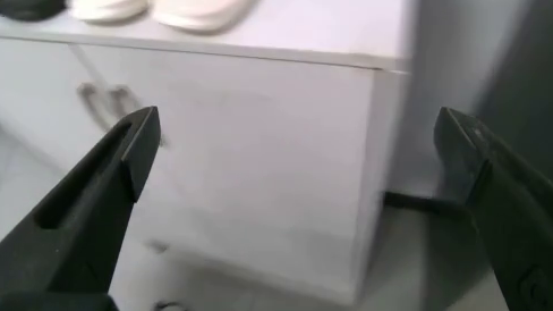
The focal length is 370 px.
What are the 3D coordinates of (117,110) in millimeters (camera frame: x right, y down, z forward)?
(-163, -46, 376)

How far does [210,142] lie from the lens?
391mm

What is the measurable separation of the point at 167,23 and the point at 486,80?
507 mm

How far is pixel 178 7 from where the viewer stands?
0.279 metres

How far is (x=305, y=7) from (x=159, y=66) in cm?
12.9

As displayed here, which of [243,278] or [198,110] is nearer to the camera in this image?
[198,110]

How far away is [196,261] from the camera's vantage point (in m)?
0.953

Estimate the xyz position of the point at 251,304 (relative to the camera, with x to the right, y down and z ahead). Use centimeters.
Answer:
(-6.1, 35.3, 89.7)

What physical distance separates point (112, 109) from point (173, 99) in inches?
3.17

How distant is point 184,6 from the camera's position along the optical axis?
27.8 centimetres

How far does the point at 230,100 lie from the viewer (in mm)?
325

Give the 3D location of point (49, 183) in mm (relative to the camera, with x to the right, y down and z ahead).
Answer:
(-671, 81, 1092)

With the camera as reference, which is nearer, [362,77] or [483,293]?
[362,77]

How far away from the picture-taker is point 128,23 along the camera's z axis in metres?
0.287

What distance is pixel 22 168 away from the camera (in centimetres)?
111.8

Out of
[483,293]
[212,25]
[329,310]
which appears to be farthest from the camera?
[329,310]

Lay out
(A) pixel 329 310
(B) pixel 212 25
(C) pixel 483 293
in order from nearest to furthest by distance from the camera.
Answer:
(B) pixel 212 25, (C) pixel 483 293, (A) pixel 329 310

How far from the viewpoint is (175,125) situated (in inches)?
14.92

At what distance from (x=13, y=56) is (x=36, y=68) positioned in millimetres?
21

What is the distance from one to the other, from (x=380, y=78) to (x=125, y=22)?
0.661 feet

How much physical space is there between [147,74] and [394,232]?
77.8 centimetres

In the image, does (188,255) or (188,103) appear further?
(188,255)

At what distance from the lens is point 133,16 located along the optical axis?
288 millimetres
